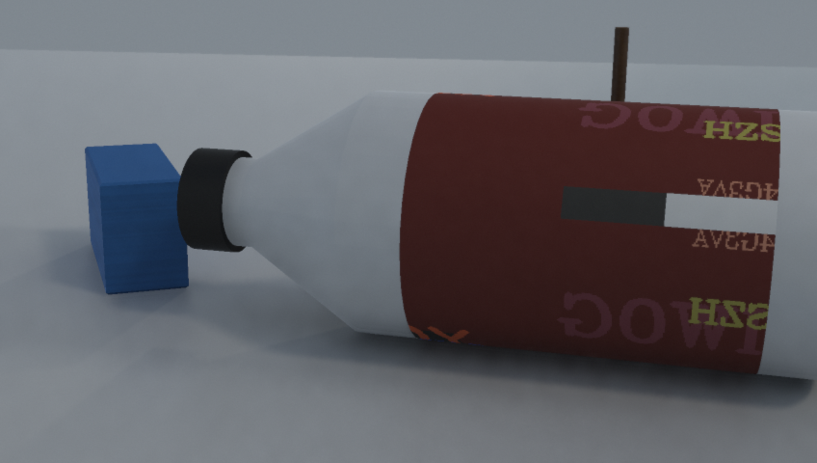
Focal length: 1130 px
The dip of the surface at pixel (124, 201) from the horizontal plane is 90°.
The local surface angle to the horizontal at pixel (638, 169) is 47°.
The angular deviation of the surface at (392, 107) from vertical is 70°.
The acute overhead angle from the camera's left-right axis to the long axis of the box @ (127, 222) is 71°.
